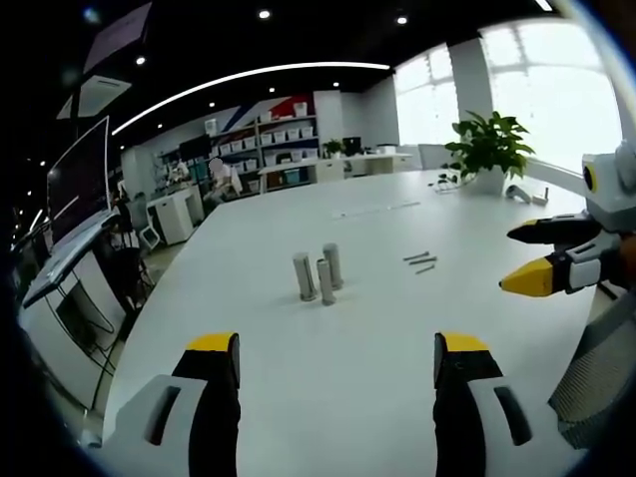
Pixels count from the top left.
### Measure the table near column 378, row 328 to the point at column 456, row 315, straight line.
I'd say 0.3 feet.

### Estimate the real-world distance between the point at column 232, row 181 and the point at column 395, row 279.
Roughly 14.5 feet.

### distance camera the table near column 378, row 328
Roughly 0.7 feet from the viewpoint.

